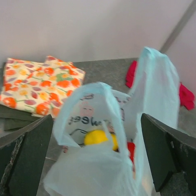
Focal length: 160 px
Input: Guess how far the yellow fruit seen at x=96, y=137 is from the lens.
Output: Depth: 45.4 cm.
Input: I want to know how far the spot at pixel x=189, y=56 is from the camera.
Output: Estimated at 82.3 cm.
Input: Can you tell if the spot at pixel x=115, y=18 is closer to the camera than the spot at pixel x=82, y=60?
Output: Yes.
